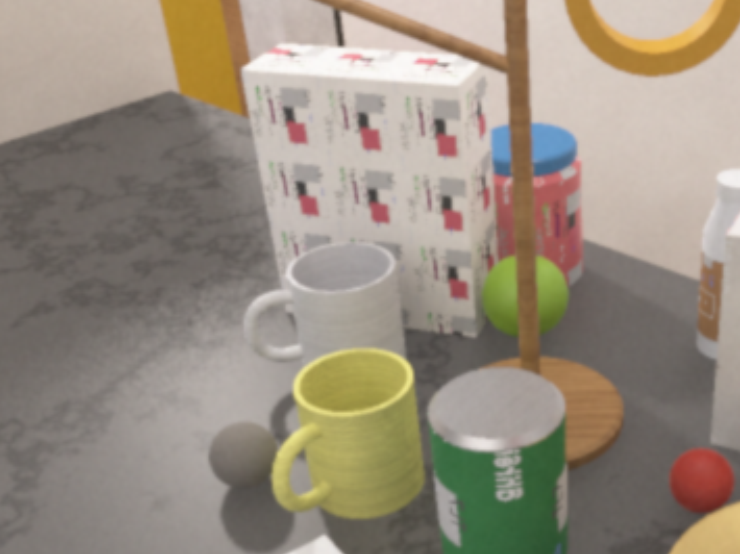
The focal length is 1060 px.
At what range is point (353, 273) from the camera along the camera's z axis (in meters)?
0.822

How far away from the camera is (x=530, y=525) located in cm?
56.1

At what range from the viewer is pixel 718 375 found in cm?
65.0

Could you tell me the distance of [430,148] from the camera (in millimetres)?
765

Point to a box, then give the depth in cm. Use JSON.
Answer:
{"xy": [382, 169], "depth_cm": 79.0}

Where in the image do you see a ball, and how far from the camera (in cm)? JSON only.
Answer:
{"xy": [242, 455], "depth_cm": 67.6}

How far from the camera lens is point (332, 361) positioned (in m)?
0.682

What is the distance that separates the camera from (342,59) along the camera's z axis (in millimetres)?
800

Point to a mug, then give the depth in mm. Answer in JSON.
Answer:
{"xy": [336, 311], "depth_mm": 753}

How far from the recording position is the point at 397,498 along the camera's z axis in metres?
0.659

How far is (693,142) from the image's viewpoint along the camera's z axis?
118.5 cm
